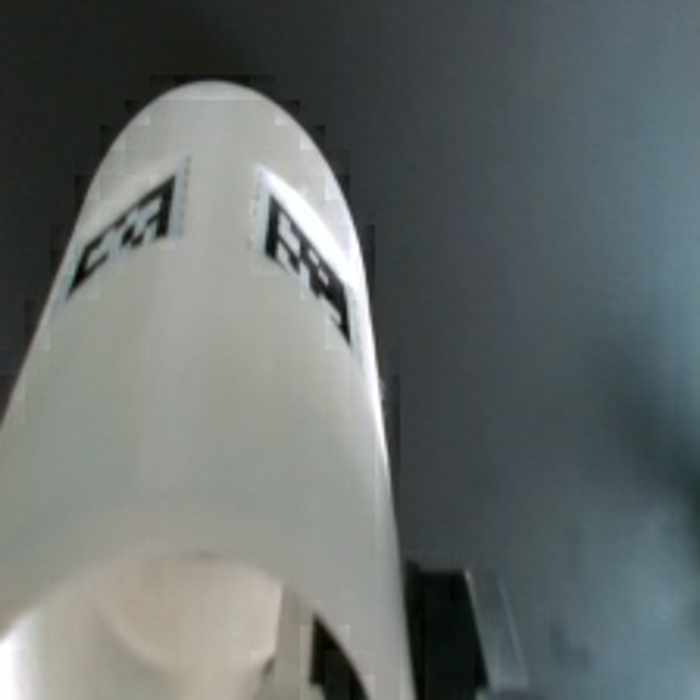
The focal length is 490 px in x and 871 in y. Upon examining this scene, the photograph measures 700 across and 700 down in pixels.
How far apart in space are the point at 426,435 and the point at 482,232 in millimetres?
46

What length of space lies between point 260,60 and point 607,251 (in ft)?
0.401

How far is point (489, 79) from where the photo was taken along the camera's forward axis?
0.523 ft

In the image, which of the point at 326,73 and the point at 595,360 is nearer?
the point at 326,73

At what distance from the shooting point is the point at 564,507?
19.0 centimetres

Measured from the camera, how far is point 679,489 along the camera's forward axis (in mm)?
190

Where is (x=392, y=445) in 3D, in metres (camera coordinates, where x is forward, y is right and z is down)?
(0.183, 0.014, 0.021)

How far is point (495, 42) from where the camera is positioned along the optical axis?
0.515ft

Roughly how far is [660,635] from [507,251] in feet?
0.382

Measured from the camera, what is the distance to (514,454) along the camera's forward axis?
0.609 feet

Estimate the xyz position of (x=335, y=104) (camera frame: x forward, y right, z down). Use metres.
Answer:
(0.160, -0.006, -0.044)

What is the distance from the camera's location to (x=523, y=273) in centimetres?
17.2

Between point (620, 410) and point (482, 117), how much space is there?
82mm

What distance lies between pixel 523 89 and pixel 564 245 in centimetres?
3.4

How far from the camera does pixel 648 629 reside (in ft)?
0.663

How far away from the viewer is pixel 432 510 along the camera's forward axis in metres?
0.189

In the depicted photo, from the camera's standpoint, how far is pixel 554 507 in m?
0.190

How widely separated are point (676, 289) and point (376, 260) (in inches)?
4.18

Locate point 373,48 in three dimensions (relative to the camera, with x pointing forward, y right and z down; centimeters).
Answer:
(15.7, 0.6, -5.3)

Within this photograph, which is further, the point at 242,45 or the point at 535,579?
the point at 535,579

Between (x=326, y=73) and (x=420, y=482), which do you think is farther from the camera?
(x=420, y=482)
